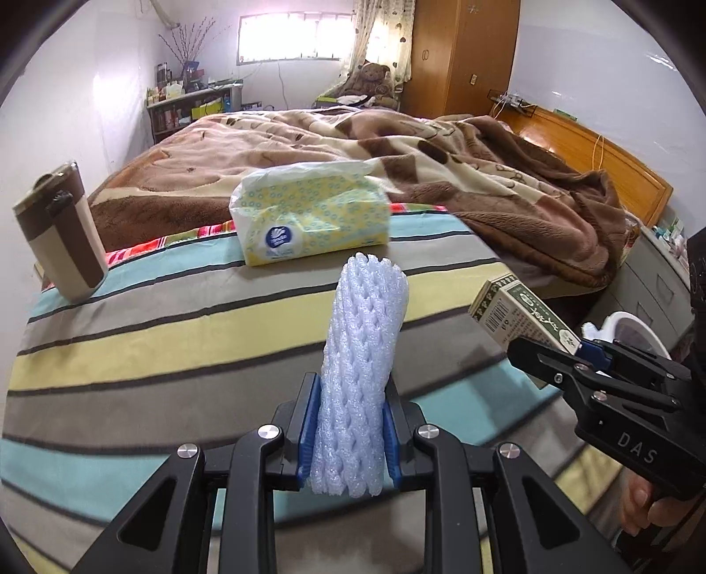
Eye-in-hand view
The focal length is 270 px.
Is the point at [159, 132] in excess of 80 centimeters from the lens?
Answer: Yes.
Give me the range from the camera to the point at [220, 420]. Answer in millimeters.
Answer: 134
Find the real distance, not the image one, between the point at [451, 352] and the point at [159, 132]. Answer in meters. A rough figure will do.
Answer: 2.38
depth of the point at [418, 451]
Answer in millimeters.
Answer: 73
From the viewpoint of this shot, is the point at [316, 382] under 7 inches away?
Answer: Yes.
